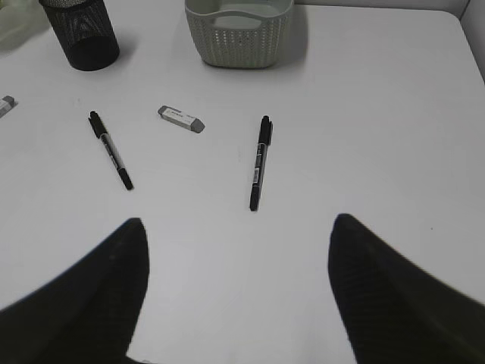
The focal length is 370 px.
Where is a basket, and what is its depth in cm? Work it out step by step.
Pixel: (238, 29)
Edge pixels: (191, 34), (286, 34)
Size in the image = 286 - 191 = 95 px
Real size ~ 13.0 cm
Distance = focal length * real size / size in the image = 370 * 13.0 / 95 = 50.6 cm
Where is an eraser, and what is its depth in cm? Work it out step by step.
Pixel: (182, 118)
Edge pixels: (158, 109), (203, 128)
Size in the image = sqrt((203 - 158)**2 + (128 - 109)**2) = 49 px
Real size ~ 6.6 cm
Distance = focal length * real size / size in the image = 370 * 6.6 / 49 = 49.8 cm
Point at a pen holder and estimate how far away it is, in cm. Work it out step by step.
Pixel: (79, 34)
Edge pixels: (58, 40), (108, 16)
Size in the image = sqrt((108 - 58)**2 + (40 - 16)**2) = 55 px
Real size ~ 7.6 cm
Distance = focal length * real size / size in the image = 370 * 7.6 / 55 = 51.1 cm
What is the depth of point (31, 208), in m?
0.410
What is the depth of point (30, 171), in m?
0.441
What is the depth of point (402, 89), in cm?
51.2
